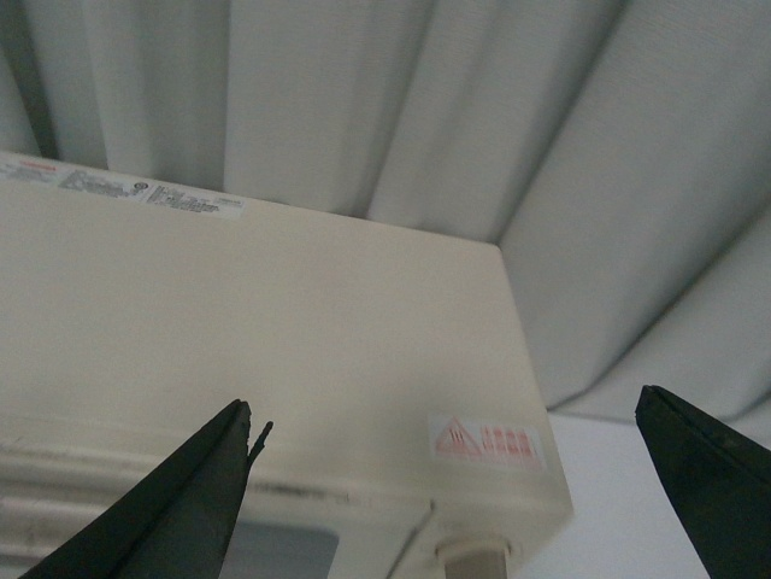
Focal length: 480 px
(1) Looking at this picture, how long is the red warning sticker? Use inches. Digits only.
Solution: 2.2
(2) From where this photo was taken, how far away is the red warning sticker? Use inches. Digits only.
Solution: 8.7
